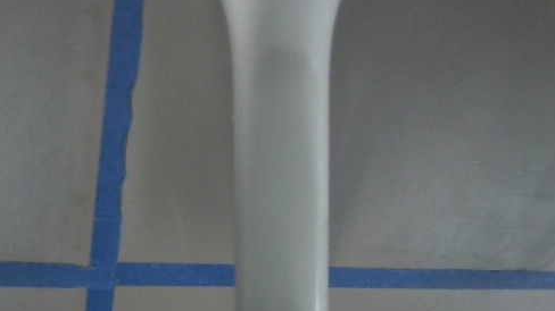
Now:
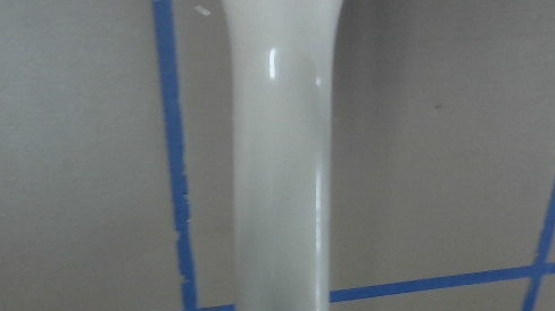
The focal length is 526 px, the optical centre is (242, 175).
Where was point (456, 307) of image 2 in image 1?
out of view
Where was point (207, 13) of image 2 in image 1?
out of view
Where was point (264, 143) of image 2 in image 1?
moved
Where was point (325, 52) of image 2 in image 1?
moved
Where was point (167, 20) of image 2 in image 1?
out of view
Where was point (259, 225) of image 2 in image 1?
moved
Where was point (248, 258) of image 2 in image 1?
moved
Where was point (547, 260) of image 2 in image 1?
out of view
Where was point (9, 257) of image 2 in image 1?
out of view
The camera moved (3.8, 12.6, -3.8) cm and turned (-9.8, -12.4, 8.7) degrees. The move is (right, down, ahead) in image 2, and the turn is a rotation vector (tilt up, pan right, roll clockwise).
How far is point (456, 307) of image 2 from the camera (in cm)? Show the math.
In image 1: out of view, so can't triangulate
Depth ≈ 37.8 cm
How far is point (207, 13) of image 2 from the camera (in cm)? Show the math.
In image 1: out of view, so can't triangulate
Depth ≈ 26.4 cm
